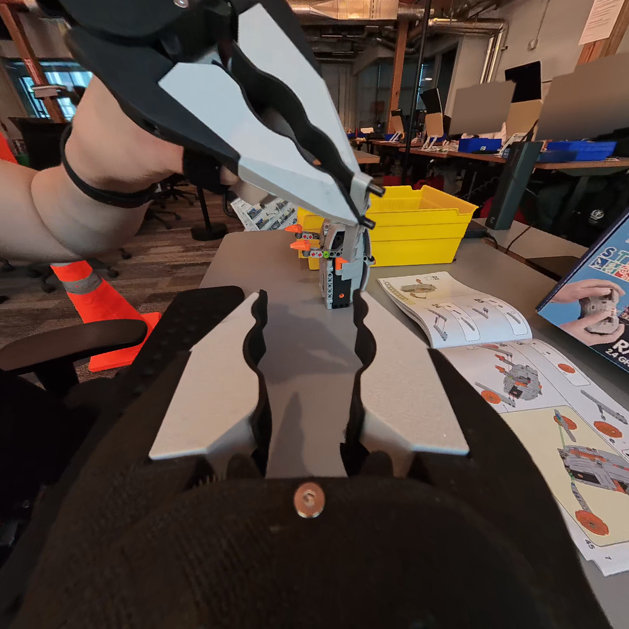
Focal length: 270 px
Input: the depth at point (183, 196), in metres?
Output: 4.14 metres or so.
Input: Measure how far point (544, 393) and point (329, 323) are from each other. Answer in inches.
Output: Straight line: 9 inches.
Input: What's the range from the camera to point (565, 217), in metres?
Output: 1.94 metres, roughly.
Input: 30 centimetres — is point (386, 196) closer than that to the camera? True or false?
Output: False
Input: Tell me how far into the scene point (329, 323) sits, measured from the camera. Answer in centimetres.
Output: About 35 centimetres.
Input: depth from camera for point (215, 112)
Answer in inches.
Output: Somewhere near 4 inches.
